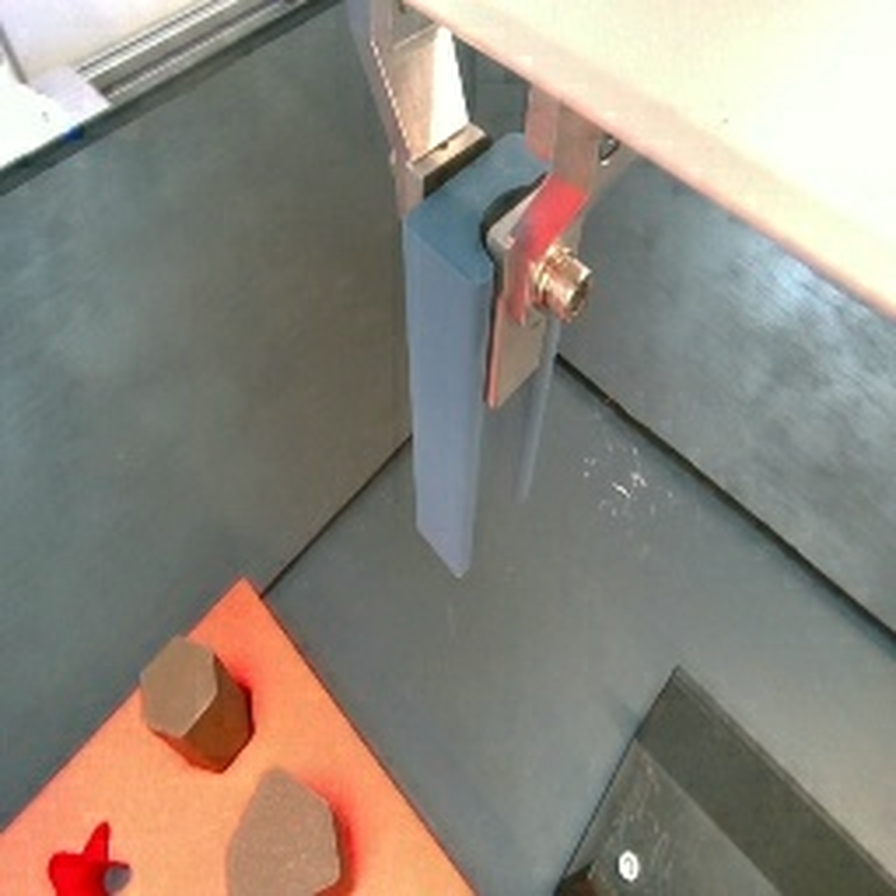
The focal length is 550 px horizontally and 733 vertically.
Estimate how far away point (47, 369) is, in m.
0.28
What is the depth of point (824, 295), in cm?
34.7
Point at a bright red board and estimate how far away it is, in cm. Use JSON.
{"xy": [173, 824], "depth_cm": 24.9}
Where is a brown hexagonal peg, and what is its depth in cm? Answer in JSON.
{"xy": [190, 701], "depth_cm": 22.3}
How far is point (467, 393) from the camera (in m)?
0.14
